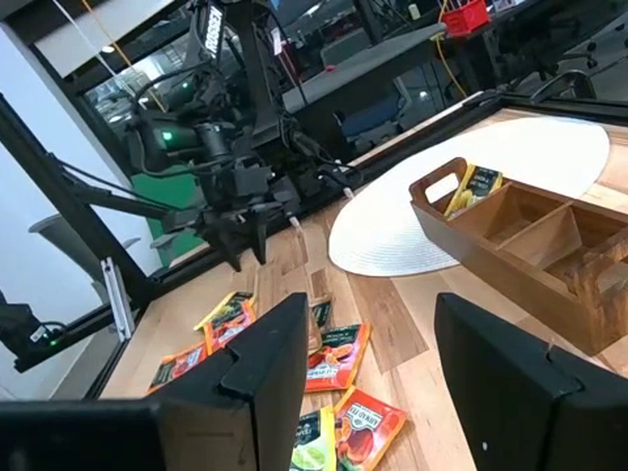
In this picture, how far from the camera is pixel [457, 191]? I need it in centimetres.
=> 44.2 centimetres
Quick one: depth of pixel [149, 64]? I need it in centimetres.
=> 382.3 centimetres
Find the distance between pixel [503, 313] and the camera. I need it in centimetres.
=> 32.2 centimetres
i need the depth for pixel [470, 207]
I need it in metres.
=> 0.383 metres
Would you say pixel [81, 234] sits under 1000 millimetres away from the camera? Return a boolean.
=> True
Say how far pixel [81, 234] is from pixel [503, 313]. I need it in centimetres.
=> 70.6 centimetres
